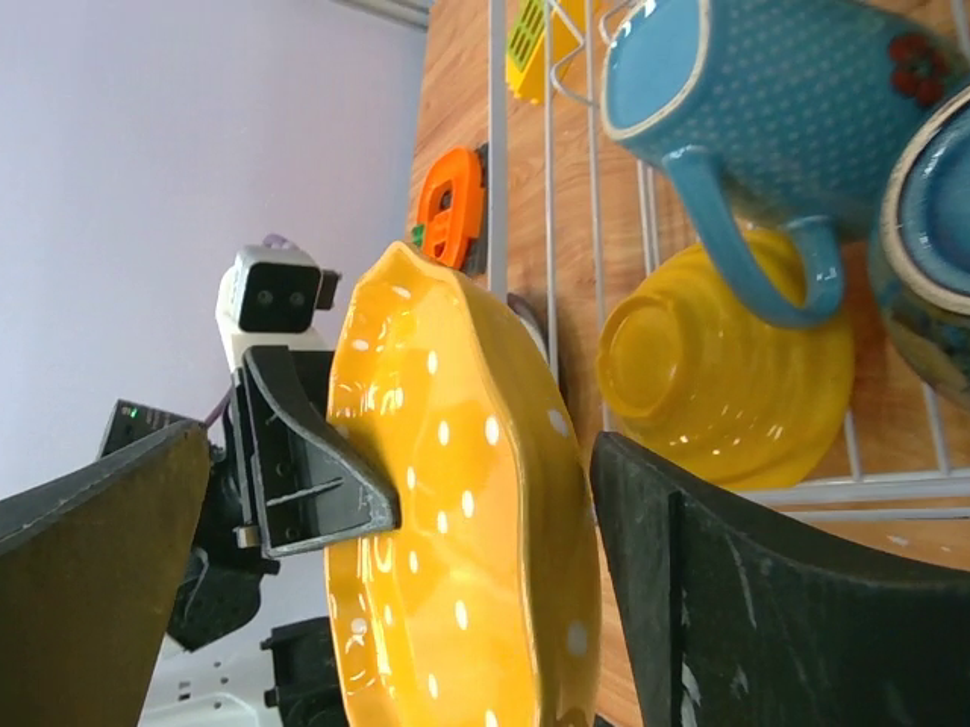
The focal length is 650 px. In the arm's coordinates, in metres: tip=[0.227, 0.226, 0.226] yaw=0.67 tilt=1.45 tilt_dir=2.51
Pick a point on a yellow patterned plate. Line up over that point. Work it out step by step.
Yellow patterned plate: pixel (463, 591)
Spot straight below the gripper: (965, 502)
Offset right in the picture ≈ -0.046 m
Offset up in the picture ≈ -0.031 m
Picture right, in the arm's axes = (cos(yaw), sin(yaw)) = (cos(0.67), sin(0.67)) = (0.784, 0.621)
Picture up, in the arm's axes = (-sin(yaw), cos(yaw)) = (-0.621, 0.784)
Move = offset right * picture right + offset up * picture up = -0.046 * (0.784, 0.621) + (-0.031) * (-0.621, 0.784) = (-0.017, -0.053) m
Target = tip + move = (0.227, 0.226) + (-0.017, -0.053) = (0.210, 0.173) m
Length of the move = sqrt((-0.017)^2 + (-0.053)^2) = 0.056 m
Lined up to begin with (within 0.02 m)? 0.056 >= 0.02, so no
